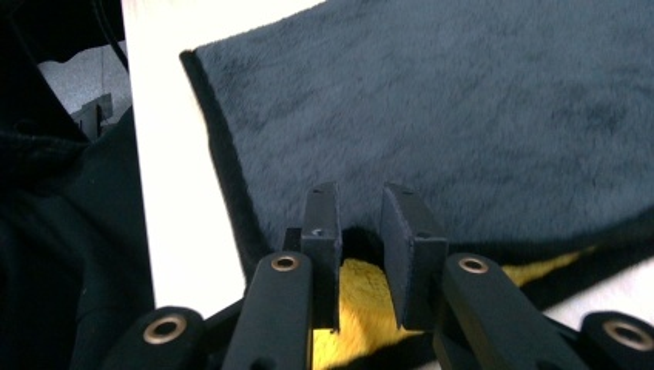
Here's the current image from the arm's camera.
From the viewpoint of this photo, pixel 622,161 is 124 mm away.
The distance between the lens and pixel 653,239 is 111 mm.
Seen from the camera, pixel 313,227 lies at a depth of 78 mm.
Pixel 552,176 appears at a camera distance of 128 mm.
